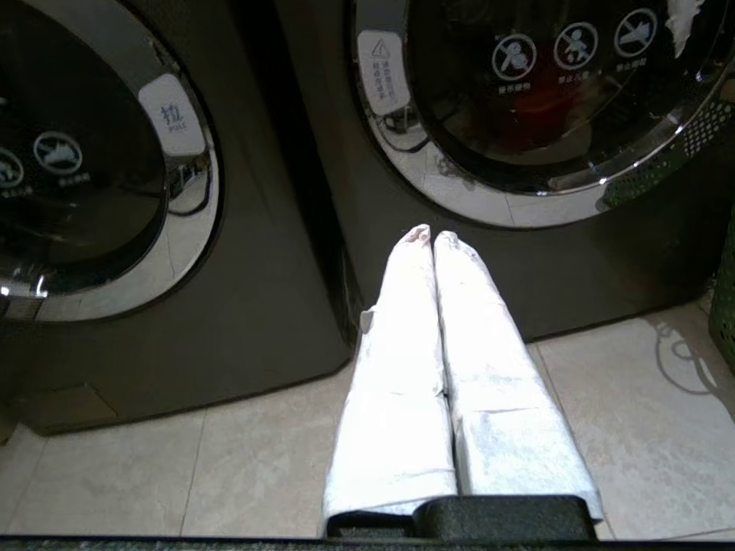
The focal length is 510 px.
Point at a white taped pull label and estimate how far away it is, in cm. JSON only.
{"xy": [380, 44], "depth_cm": 58.8}
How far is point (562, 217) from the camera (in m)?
0.76
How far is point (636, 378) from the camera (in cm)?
87.5
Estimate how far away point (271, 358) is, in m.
0.94
